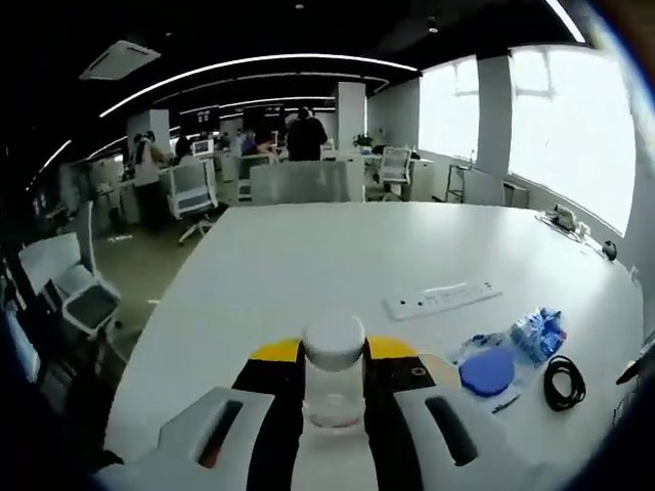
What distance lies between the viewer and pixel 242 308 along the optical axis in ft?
1.118

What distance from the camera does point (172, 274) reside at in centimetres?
159.4

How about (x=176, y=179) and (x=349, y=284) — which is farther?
(x=176, y=179)

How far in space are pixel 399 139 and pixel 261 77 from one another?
3574 millimetres

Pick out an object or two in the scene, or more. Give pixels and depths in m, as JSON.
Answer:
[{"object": "white lid", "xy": [334, 337], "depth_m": 0.089}, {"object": "white power strip", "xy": [443, 299], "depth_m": 0.366}, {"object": "white table", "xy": [339, 256], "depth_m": 0.502}]

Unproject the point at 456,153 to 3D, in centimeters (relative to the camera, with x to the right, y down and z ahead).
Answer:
(200.0, -144.4, 288.7)

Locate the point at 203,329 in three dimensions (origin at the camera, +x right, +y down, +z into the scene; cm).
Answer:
(-21.3, 14.2, 28.6)

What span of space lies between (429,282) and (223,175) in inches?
190.90

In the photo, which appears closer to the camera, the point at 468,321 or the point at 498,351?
the point at 498,351

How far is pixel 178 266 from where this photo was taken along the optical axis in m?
1.708

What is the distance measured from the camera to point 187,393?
0.182 meters

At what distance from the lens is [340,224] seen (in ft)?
2.176

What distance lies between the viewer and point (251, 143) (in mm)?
2077

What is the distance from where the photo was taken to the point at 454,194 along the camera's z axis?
2.813 m

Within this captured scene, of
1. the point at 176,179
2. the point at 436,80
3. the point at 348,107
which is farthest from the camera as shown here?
the point at 348,107

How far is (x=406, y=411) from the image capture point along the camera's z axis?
0.048 meters

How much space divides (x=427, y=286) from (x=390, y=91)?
588.3 centimetres

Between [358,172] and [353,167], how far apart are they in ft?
0.358
